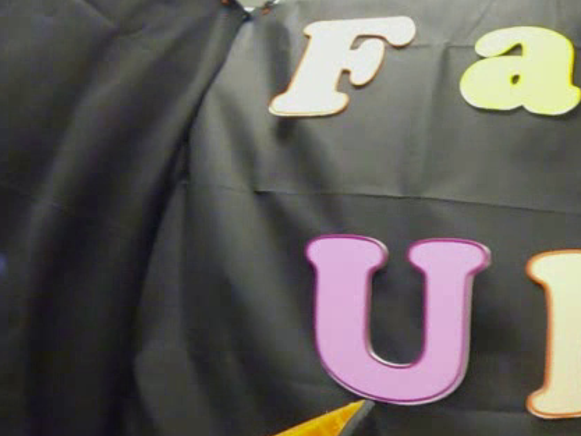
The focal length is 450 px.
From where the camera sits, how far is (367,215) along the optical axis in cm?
74.2

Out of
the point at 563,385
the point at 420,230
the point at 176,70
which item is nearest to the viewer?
the point at 563,385

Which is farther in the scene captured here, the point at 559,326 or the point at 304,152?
the point at 304,152

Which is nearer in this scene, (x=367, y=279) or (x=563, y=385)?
(x=563, y=385)

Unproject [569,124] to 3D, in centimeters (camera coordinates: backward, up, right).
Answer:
(-62.2, 18.6, 45.4)

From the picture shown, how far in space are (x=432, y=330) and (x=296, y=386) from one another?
267mm

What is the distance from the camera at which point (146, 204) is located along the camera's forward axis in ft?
2.913

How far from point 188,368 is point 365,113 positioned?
0.646 metres

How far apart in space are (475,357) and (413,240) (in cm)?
23.1

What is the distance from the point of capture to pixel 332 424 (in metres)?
0.126

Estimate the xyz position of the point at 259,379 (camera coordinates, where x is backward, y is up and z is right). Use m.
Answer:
(-0.759, -0.316, -0.078)

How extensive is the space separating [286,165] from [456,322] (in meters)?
0.456

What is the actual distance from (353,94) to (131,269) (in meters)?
0.589

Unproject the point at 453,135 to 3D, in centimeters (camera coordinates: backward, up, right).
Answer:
(-72.0, 16.4, 27.5)

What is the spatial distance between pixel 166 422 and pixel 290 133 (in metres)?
0.704

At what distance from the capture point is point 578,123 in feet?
2.017

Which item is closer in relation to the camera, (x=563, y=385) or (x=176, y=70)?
(x=563, y=385)

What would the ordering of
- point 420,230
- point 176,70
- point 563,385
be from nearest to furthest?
point 563,385
point 420,230
point 176,70

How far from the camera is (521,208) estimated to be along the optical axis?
61.7 cm

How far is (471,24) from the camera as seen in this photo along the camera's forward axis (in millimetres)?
796

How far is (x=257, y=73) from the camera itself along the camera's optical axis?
38.61 inches

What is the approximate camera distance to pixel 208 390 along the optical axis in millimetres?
802

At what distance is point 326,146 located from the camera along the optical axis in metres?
0.830
